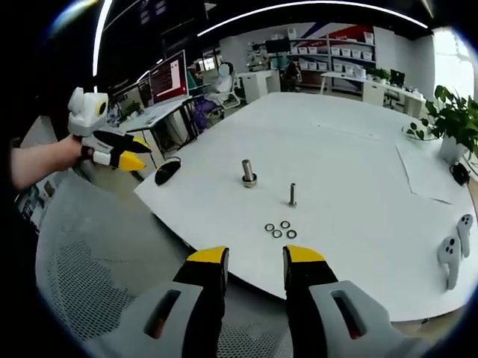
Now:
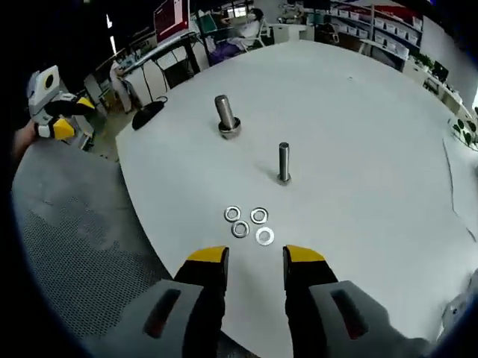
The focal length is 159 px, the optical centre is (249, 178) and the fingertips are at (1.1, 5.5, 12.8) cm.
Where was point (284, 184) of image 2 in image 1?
[293, 207]
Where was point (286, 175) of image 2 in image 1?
[294, 201]
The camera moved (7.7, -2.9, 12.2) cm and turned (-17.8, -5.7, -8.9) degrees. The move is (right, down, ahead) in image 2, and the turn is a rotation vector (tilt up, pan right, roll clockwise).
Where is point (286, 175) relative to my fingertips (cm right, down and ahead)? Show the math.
Match in image 1: (294, 201)
Lens distortion: too large to triangulate
Depth by eye: about 17.2 cm
Right of the camera = (x - centre x) * depth / focal length = (286 - 249) * 17.2 / 159 = 4.0 cm
Down from the camera = (y - centre y) * depth / focal length = (175 - 178) * 17.2 / 159 = -0.3 cm
From the fingertips = (right, down, depth) - fingertips = (4.0, -0.3, 17.2) - (1.1, 5.5, 12.8) = (2.9, -5.8, 4.4) cm
Between the fingers? no
